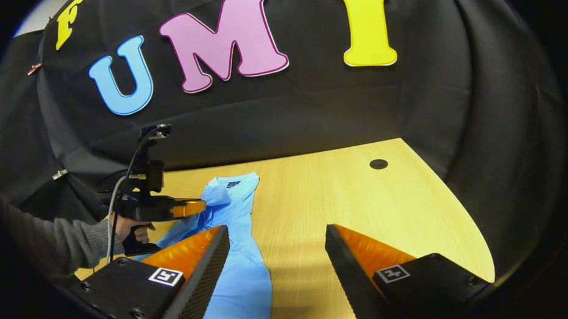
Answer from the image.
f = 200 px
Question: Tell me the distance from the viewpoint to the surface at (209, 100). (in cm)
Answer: about 53.7cm

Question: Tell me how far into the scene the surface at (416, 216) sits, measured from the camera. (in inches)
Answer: about 12.7in

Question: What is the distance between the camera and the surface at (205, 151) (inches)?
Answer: about 26.4in

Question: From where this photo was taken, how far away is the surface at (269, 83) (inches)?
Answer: about 19.9in

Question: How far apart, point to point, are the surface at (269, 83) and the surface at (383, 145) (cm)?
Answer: about 41.1cm

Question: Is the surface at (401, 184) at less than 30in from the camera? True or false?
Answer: true

